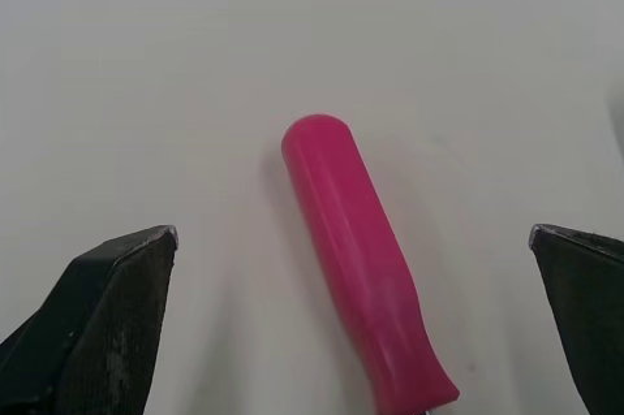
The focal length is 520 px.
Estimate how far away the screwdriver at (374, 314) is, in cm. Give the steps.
True size ~ 2.0 cm
Edge pixels: (345, 326), (417, 298)
Size in the image = sqrt((417 - 345)**2 + (326 - 298)**2) = 77 px
Depth = focal length * true size / size in the image = 520 * 2.0 / 77 = 13.5 cm
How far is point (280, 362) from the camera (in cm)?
13.9
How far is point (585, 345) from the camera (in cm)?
8.3
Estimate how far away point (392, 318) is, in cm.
13.0
